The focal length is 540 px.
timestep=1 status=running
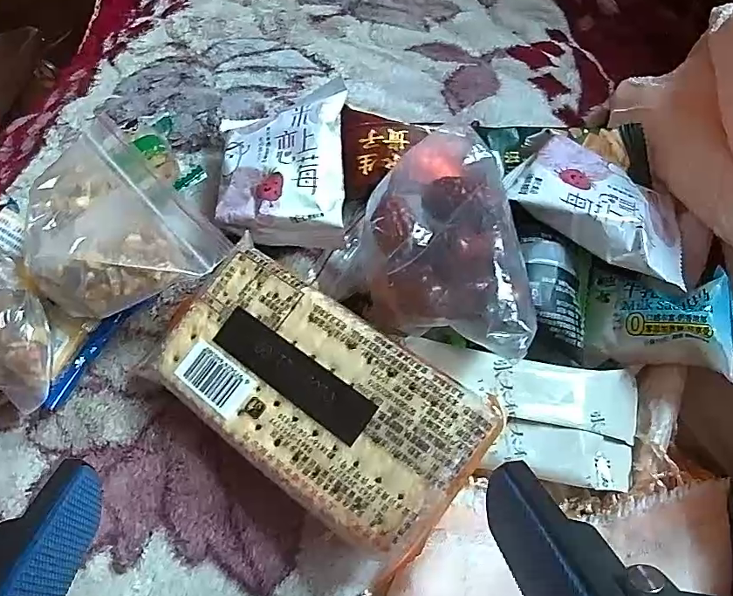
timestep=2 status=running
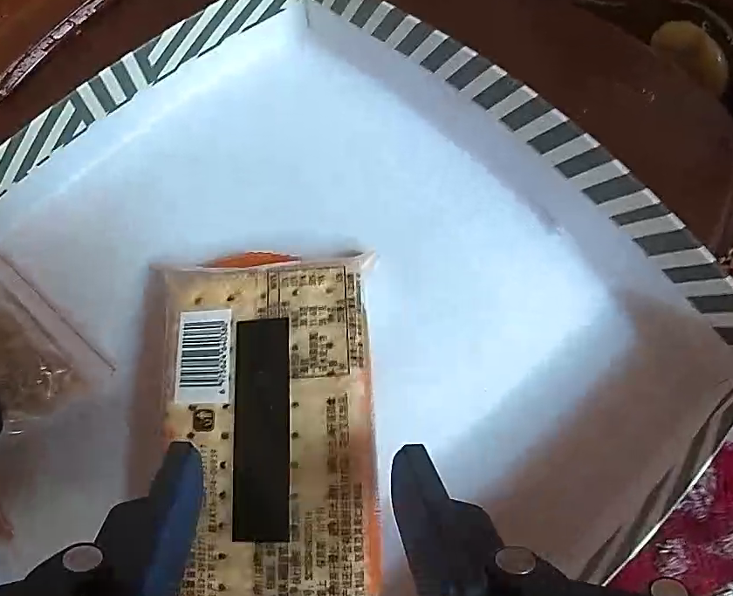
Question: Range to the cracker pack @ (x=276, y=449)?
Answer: 13.0 centimeters

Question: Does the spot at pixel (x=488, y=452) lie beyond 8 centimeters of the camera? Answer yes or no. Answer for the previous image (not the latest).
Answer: Yes

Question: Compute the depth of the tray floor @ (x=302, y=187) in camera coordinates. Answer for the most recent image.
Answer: 18.5 centimeters

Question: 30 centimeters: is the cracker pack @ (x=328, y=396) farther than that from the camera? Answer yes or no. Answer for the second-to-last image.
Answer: No

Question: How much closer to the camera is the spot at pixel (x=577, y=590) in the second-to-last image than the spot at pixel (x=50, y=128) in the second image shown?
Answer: 9.8 centimeters

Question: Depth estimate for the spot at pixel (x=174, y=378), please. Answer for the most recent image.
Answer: 13.9 centimeters

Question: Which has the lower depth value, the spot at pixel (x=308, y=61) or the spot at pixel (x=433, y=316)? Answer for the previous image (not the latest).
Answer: The spot at pixel (x=433, y=316)

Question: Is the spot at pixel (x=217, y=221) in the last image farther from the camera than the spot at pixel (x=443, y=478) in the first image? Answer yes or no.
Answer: Yes

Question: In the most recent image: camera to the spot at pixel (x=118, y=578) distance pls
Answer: 6.6 centimeters

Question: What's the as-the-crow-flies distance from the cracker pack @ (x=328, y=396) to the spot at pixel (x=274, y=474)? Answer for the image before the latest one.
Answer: 2.9 centimeters

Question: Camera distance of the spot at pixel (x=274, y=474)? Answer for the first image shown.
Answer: 15.6 centimeters

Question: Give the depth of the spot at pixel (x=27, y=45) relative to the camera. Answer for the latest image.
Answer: 24.5 centimeters

